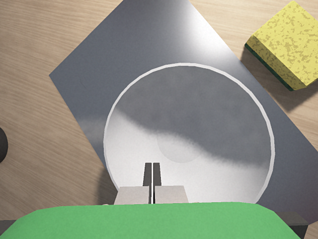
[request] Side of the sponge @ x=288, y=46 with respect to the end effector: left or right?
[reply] right
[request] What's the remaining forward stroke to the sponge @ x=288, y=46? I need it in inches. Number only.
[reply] 2.9
